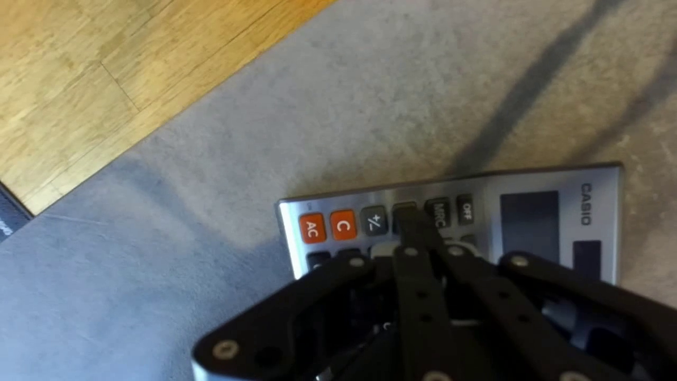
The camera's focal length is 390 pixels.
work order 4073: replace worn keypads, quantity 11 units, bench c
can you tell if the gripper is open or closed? it looks closed
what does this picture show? a black gripper is reaching over a silver casio calculator lying on a grey surface, with some wood planks in the corner.
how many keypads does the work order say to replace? it says to replace 11 units.
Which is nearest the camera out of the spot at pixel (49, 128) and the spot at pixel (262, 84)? spot at pixel (262, 84)
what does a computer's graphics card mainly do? renders images for the display
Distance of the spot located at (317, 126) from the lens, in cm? 17.4
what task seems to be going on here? pressing a button on a calculator
